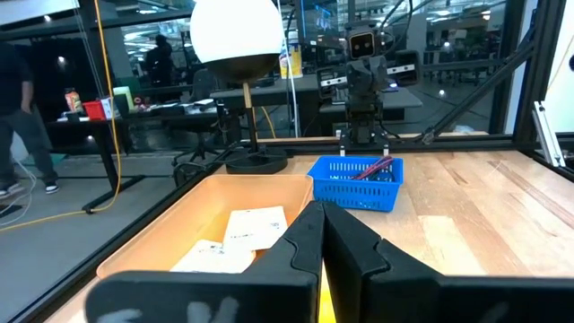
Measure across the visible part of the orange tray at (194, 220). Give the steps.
Actual size ≈ 27.8 cm
Edges: (116, 250), (310, 177)
Apparent size = √((310 - 116)² + (250 - 177)²) = 207 px
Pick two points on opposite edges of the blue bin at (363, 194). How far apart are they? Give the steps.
Actual size ≈ 13.3 cm
Edges: (314, 181), (400, 185)
Apparent size = √((400 - 314)² + (185 - 181)²) = 86 px
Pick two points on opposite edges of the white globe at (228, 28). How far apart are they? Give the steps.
Actual size ≈ 19.4 cm
Edges: (190, 33), (282, 22)
Apparent size = √((282 - 190)² + (33 - 22)²) = 93 px
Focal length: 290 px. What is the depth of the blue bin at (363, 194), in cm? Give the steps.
Distance = focal length × actual size / apparent size = 290 × 13.3 / 86 = 44.8 cm
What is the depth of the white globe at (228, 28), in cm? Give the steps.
Distance = focal length × actual size / apparent size = 290 × 19.4 / 93 = 60.5 cm
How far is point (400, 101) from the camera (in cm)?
105.5
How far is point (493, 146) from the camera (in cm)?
68.9
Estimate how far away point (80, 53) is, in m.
3.682
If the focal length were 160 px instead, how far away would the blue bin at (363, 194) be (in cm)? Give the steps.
Distance = focal length × actual size / apparent size = 160 × 13.3 / 86 = 24.7 cm
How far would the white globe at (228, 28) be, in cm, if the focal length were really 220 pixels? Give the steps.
Distance = focal length × actual size / apparent size = 220 × 19.4 / 93 = 45.9 cm
